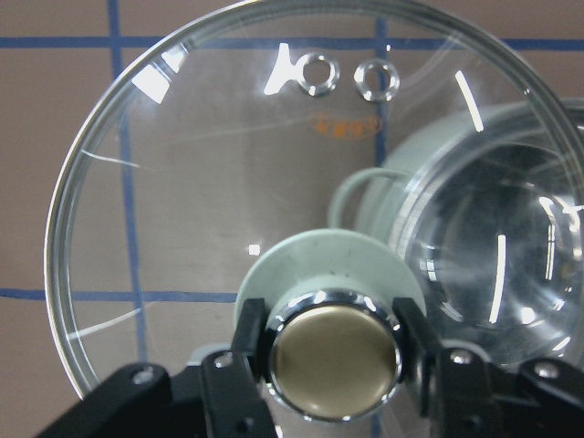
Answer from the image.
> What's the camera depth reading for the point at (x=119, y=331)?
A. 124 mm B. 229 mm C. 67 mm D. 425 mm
D. 425 mm
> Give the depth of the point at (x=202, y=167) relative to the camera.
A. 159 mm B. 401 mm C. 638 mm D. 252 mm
B. 401 mm
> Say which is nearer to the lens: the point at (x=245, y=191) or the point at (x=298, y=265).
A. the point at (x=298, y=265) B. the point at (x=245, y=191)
A. the point at (x=298, y=265)
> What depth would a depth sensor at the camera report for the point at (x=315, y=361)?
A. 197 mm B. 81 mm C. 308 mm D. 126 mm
D. 126 mm
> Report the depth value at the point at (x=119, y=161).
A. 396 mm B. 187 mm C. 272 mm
A. 396 mm
